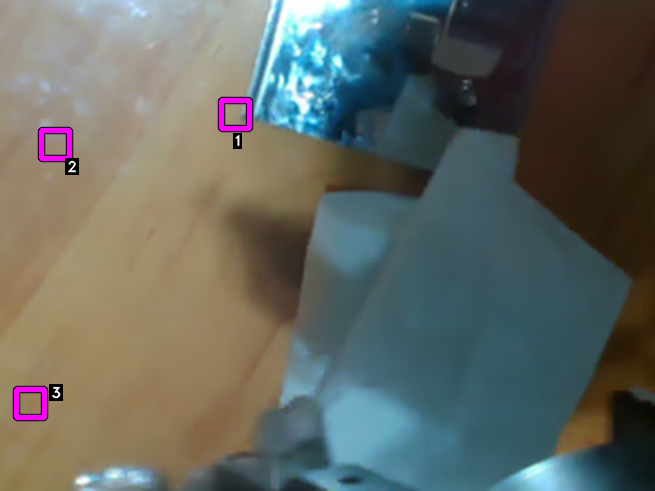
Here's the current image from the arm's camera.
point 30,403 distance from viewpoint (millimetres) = 385
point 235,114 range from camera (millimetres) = 364
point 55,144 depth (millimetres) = 360
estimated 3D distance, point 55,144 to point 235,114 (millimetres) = 66
